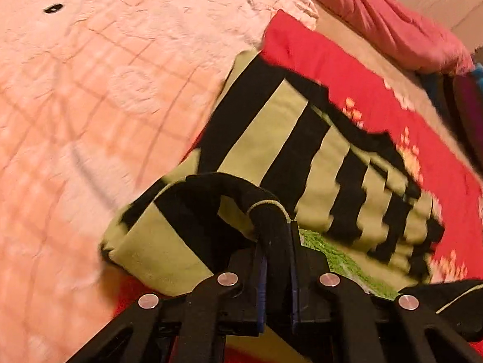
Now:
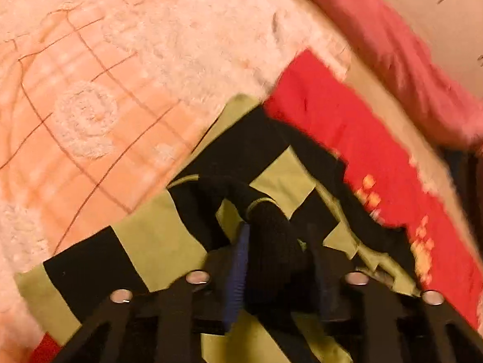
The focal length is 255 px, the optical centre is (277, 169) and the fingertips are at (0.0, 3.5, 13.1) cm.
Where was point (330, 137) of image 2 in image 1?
[312, 71]
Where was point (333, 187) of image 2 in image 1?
[322, 105]
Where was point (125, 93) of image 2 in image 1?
[158, 68]
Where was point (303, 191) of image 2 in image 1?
[299, 105]
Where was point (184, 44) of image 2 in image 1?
[186, 26]
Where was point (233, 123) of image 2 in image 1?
[243, 70]
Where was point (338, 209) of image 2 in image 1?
[327, 118]
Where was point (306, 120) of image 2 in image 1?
[291, 62]
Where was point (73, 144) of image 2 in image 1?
[132, 107]
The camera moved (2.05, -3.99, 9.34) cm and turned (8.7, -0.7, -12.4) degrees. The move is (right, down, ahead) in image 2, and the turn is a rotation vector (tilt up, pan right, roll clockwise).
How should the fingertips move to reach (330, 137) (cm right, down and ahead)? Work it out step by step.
Same point in image 1: (312, 71)
Lens distortion: too large to triangulate
Estimated depth: about 31.9 cm
Right of the camera: about 6.8 cm
Down from the camera: about -4.1 cm
Offset = (right, down, depth) - fingertips = (6.8, -4.1, 31.9) - (0.0, 3.5, 13.1) = (6.8, -7.6, 18.8) cm
Between the fingers? no
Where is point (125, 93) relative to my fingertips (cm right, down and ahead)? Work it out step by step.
Same point in image 1: (158, 68)
Lens distortion: too large to triangulate
Estimated depth: about 19.1 cm
Right of the camera: about -13.5 cm
Down from the camera: about -6.7 cm
Offset = (right, down, depth) - fingertips = (-13.5, -6.7, 19.1) - (0.0, 3.5, 13.1) = (-13.5, -10.2, 6.0) cm
Between the fingers? no
